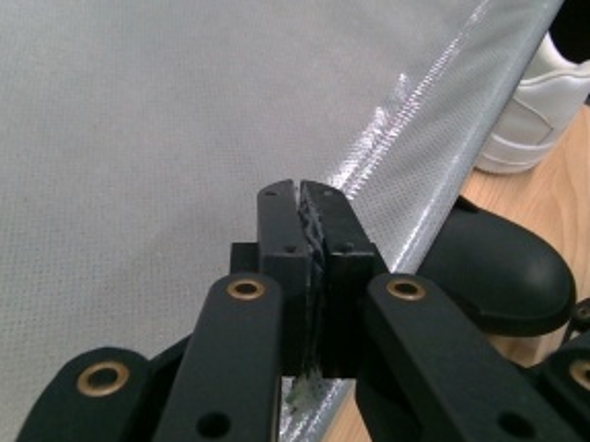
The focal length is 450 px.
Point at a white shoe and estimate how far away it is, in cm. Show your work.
Position in the image: (556, 83)
Edges: (507, 172), (568, 63)
Size in the image = √((568 - 507)² + (172 - 63)²) = 125 px
Actual size ≈ 9.3 cm
Depth = focal length × actual size / size in the image = 450 × 9.3 / 125 = 33.5 cm
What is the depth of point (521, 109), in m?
0.338
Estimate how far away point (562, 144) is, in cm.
42.5
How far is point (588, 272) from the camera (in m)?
0.354
